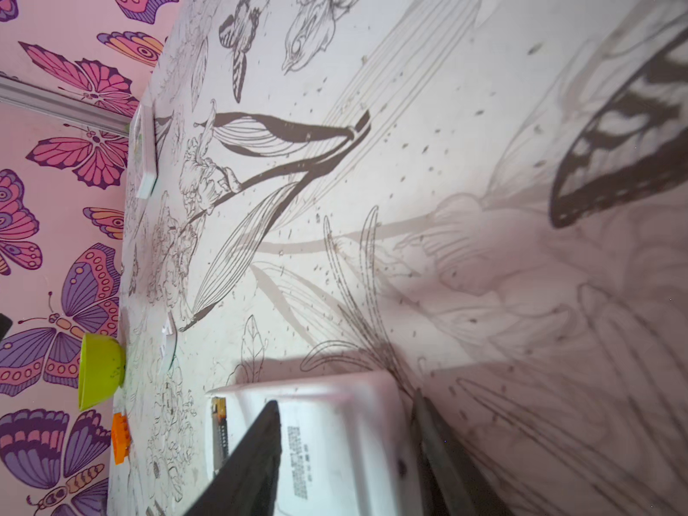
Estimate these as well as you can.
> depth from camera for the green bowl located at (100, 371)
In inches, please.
I'd estimate 17.8 in.
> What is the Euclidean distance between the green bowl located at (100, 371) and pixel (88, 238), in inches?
They're about 11.6 in apart.
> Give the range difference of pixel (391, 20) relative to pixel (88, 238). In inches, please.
Around -19.2 in, I think.
